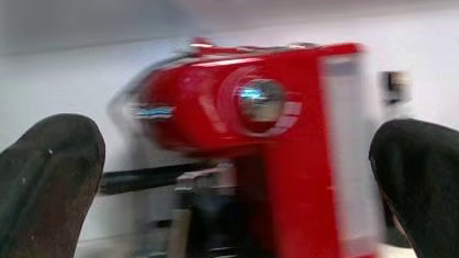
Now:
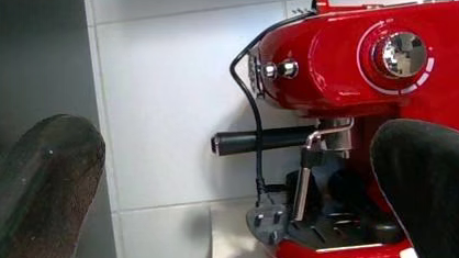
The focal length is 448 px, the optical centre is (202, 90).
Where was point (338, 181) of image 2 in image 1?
[222, 215]
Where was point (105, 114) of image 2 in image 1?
out of view
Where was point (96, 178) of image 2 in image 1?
on the gripper
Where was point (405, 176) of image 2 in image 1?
on the gripper
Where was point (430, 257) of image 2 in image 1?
on the gripper
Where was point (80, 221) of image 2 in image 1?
on the gripper
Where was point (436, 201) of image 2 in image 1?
on the gripper
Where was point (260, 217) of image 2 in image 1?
out of view
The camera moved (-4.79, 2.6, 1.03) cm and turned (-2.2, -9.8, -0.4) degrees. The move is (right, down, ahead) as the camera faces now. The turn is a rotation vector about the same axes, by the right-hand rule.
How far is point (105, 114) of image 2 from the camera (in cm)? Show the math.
Match in image 1: out of view, so can't triangulate
Depth by eye ≈ 63.3 cm
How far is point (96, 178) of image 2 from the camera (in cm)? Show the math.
Match in image 1: it moves with the camera, so can't triangulate
Depth by eye ≈ 9.8 cm
